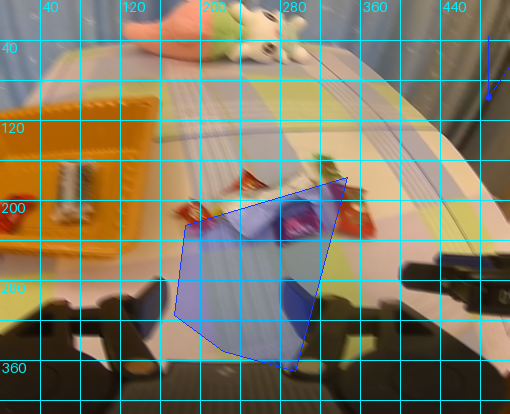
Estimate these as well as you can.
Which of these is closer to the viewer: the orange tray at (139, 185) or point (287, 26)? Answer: the orange tray at (139, 185)
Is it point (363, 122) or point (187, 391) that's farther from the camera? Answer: point (363, 122)
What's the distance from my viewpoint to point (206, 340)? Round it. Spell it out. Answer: nine inches
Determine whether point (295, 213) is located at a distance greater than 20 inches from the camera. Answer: no
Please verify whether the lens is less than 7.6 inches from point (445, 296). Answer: no
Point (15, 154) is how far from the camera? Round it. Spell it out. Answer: twelve inches
